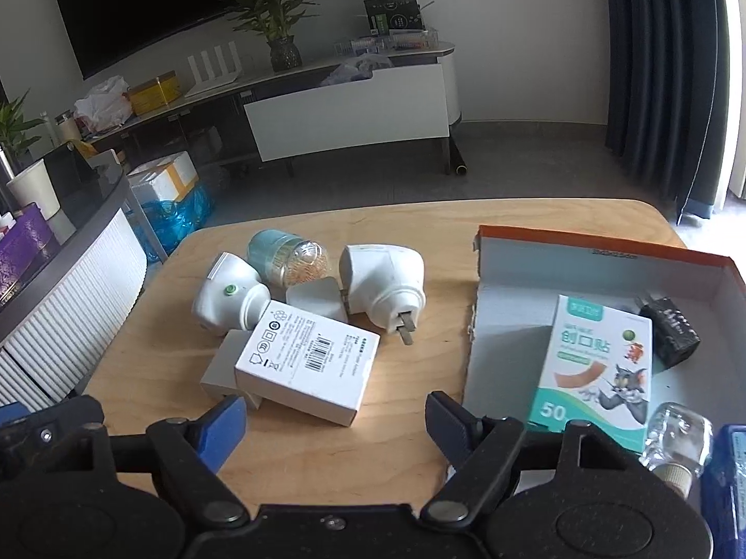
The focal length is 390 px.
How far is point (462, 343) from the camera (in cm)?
24.6
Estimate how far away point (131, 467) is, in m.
0.081
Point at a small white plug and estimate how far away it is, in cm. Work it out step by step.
Pixel: (383, 277)
Edges: (382, 244), (382, 328)
Size in the image = 328 − 244 = 84 px
Actual size ≈ 5.6 cm
Depth = focal length × actual size / size in the image = 390 × 5.6 / 84 = 26.0 cm
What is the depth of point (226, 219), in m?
1.285
